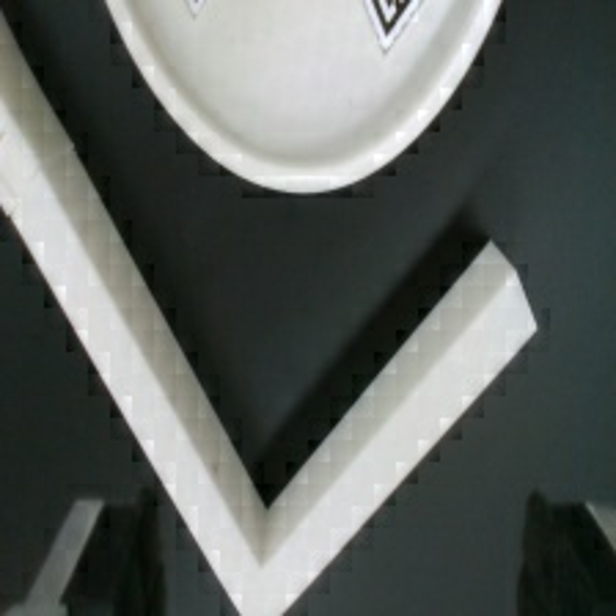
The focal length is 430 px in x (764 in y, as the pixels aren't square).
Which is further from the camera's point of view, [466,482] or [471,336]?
[466,482]

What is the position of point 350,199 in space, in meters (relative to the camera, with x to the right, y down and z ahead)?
(0.020, -0.030, 0.221)

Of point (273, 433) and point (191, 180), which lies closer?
point (191, 180)

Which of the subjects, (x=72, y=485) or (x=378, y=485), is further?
(x=72, y=485)

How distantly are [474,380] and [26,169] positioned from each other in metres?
0.210

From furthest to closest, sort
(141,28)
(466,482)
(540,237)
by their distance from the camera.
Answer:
1. (466,482)
2. (540,237)
3. (141,28)

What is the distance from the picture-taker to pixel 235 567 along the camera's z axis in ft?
0.755

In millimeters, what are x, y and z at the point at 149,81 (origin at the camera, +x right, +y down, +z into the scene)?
(-76, -59, 204)

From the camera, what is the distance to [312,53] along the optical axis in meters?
0.204

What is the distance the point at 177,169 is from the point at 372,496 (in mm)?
135

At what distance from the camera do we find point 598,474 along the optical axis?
0.251m

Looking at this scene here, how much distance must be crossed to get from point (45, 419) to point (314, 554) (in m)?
0.156

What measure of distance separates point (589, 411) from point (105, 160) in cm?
26.9

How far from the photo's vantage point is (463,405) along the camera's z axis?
0.210 meters

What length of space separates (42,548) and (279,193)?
0.620ft

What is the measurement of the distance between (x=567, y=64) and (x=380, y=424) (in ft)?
0.435

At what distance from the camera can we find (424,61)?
0.673 ft

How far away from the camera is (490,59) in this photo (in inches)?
8.22

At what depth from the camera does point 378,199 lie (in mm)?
221

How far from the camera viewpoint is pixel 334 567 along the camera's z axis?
263mm

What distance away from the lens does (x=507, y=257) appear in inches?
8.93

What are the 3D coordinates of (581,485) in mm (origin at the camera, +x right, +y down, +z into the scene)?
(156, 59, 252)

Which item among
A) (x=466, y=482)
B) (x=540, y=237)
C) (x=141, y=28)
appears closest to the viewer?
(x=141, y=28)
